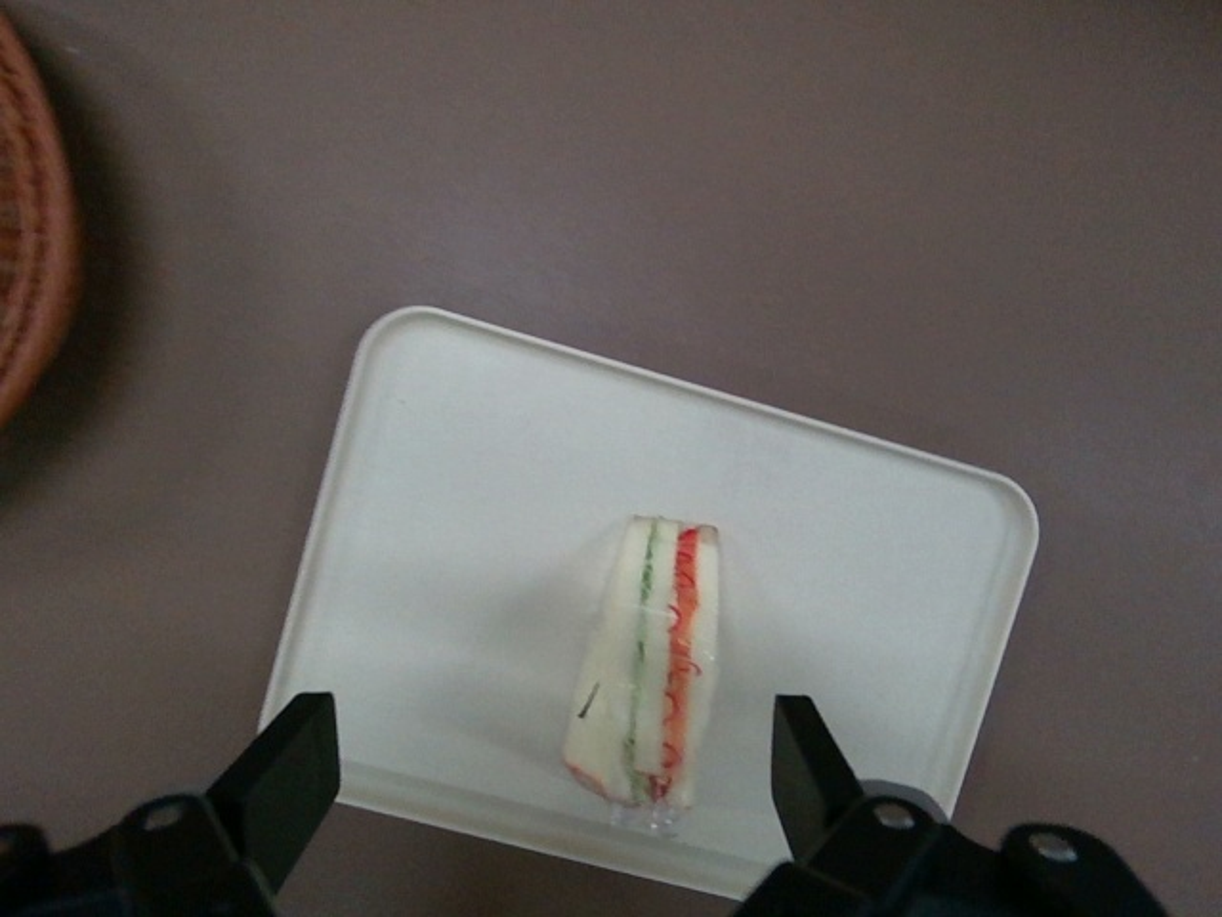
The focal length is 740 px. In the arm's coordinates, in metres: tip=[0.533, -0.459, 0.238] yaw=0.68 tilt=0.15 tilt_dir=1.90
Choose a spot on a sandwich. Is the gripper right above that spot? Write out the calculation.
Sandwich: pixel (653, 658)
Where the gripper would land: (569, 554)
Gap right in the picture ≈ 0.039 m
Gap up in the picture ≈ -0.042 m
Picture right, in the arm's axes = (cos(yaw), sin(yaw)) = (cos(0.68), sin(0.68)) = (0.778, 0.629)
Picture up, in the arm's axes = (-sin(yaw), cos(yaw)) = (-0.629, 0.778)
Move = gap right × picture right + gap up × picture up = 0.039 × (0.778, 0.629) + (-0.042) × (-0.629, 0.778) = (0.057, -0.008) m
New position = tip + move = (0.533, -0.459) + (0.057, -0.008) = (0.590, -0.467) m
Length of the move = √(0.057² + (-0.008)²) = 0.058 m
Lined up (within 0.02 m)? 0.058 ≥ 0.02, so no
